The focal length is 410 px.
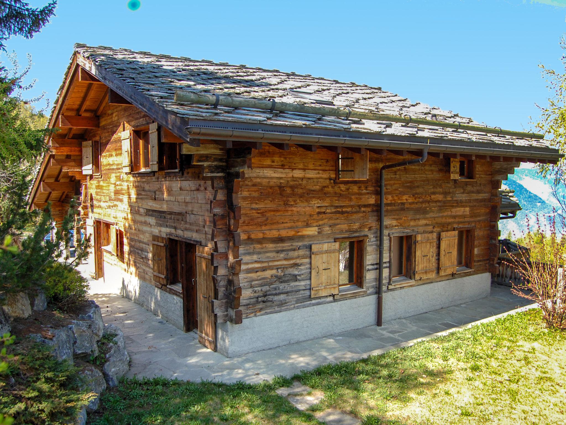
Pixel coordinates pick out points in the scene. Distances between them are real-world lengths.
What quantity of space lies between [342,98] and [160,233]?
17.9 feet

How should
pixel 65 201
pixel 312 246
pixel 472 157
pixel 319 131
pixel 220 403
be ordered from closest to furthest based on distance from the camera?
pixel 220 403, pixel 319 131, pixel 312 246, pixel 472 157, pixel 65 201

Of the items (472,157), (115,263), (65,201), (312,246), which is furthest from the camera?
(65,201)

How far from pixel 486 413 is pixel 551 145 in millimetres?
12604

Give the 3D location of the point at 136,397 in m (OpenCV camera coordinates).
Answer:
(-2.04, 2.57, 5.65)

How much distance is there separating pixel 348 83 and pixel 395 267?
6.46 metres

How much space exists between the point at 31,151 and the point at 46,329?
4294 mm

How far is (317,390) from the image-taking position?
5977 mm

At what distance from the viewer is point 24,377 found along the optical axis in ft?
14.6

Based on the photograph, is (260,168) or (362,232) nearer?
(260,168)

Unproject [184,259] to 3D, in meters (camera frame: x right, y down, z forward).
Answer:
(-2.05, 0.97, 8.43)

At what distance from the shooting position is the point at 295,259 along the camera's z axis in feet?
25.3

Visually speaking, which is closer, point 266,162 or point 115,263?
point 266,162

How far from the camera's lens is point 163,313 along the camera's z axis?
9.30m

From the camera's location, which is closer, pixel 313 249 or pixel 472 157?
pixel 313 249

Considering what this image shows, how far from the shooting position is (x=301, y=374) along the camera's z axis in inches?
252

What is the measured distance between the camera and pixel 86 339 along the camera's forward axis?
5945mm

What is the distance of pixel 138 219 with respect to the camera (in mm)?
10266

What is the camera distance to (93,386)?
213 inches

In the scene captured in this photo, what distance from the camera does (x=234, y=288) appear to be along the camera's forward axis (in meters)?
6.95

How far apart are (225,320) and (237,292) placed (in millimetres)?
591

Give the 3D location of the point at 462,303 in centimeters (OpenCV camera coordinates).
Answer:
(472, 239, 1070)

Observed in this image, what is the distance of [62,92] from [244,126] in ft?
23.2
